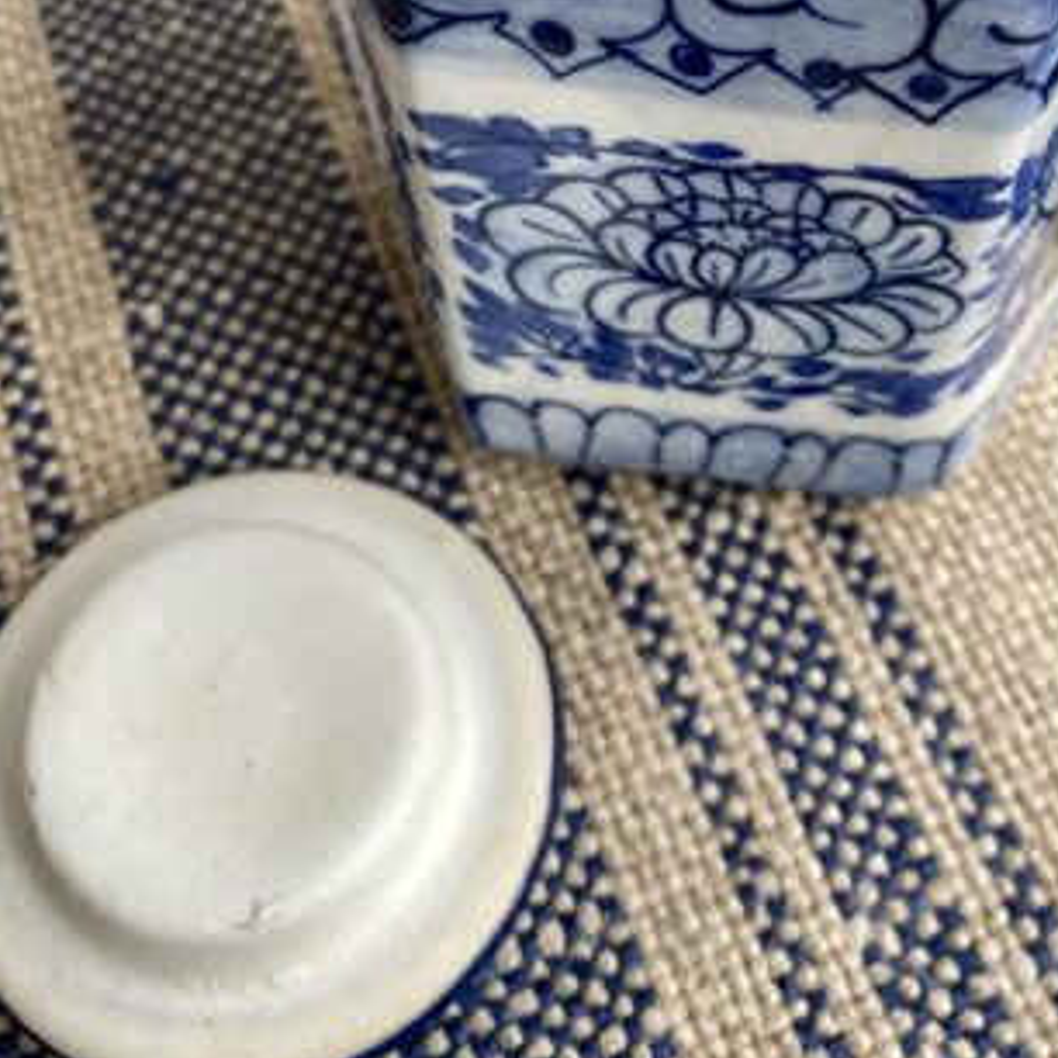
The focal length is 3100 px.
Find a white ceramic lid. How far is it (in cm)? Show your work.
Position in the image: (247, 786)
Edge pixels: (25, 1021), (475, 544)
Size in the image = √((475 − 25)² + (1021 − 544)²) = 656 px
Actual size ≈ 6.7 cm
Depth = focal length × actual size / size in the image = 3100 × 6.7 / 656 = 31.7 cm
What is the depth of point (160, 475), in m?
0.358
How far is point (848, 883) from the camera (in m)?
0.328
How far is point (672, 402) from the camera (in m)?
0.340
